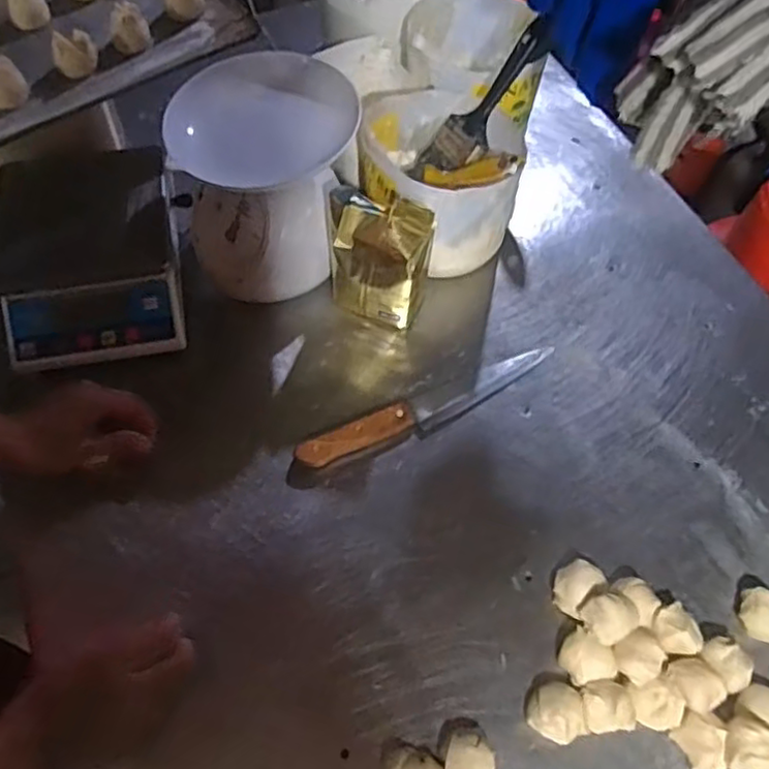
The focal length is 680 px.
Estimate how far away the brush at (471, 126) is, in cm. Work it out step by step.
Opposite edges: (550, 22), (414, 178)
Real size parallel to the image plane ≈ 22.7 cm
Size in the image = √((550 - 414)² + (178 - 22)²) = 207 px
Depth = focal length × real size / size in the image = 680 × 22.7 / 207 = 74.6 cm
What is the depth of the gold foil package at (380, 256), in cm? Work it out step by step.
Opposite edges: (398, 199), (398, 329)
Real size parallel to the image plane ≈ 14.0 cm
Size in the image = 329 - 199 = 130 px
Depth = focal length × real size / size in the image = 680 × 14.0 / 130 = 73.2 cm
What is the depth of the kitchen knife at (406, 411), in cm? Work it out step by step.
Opposite edges: (293, 454), (553, 351)
Real size parallel to the image plane ≈ 30.0 cm
Size in the image = √((553 - 293)² + (454 - 351)²) = 280 px
Depth = focal length × real size / size in the image = 680 × 30.0 / 280 = 72.9 cm
